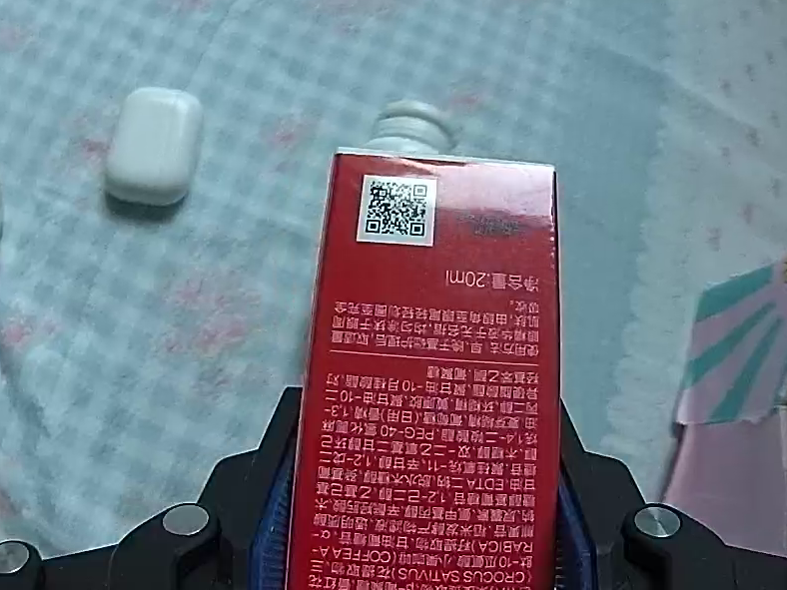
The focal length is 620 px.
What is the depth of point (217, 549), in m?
0.07
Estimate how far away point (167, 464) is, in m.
0.25
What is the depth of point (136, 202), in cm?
27.1
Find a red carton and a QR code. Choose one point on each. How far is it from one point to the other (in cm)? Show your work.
Red carton: at (427, 438), depth ≈ 8.7 cm
QR code: at (394, 209), depth ≈ 9.5 cm
Gap in the image plane ≈ 3.4 cm
Depth gap = 9.5 − 8.7 = 0.8 cm
Straight-line distance = √(gap in the image plane² + depth gap²) = √(3.4² + 0.8²) = 3.5 cm
